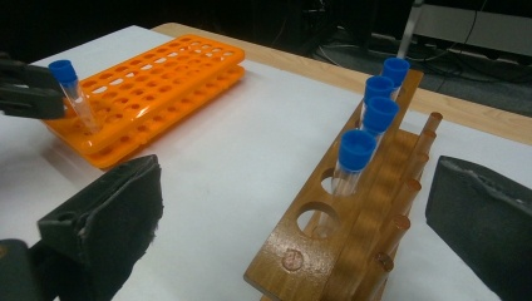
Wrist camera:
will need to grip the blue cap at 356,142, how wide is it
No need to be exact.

Roughly 14 mm

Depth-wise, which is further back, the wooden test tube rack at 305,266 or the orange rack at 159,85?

The orange rack

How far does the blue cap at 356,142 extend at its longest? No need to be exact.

Roughly 20 mm

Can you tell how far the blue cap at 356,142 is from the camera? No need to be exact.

Roughly 133 mm

